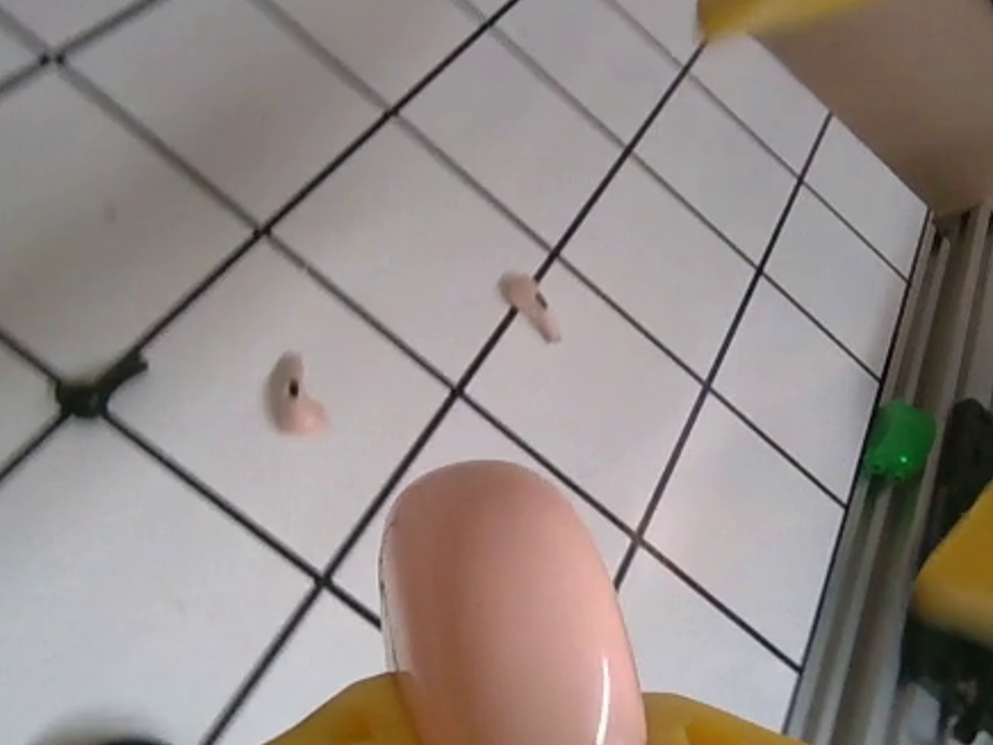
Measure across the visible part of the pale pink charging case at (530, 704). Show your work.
Physical size ~ 1.9 cm
Edges: (418, 728), (639, 681)
Size in pixels = sqrt((639 - 418)**2 + (728 - 681)**2) = 226 px
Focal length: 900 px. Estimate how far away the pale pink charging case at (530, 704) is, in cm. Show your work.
Distance from the camera = focal length * physical size / size in pixels = 900 * 1.9 / 226 = 7.6 cm
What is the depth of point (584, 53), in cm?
50.9
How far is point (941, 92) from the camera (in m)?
0.647
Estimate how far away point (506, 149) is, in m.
0.444
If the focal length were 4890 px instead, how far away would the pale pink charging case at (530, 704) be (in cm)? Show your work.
Distance from the camera = focal length * physical size / size in pixels = 4890 * 1.9 / 226 = 41.1 cm
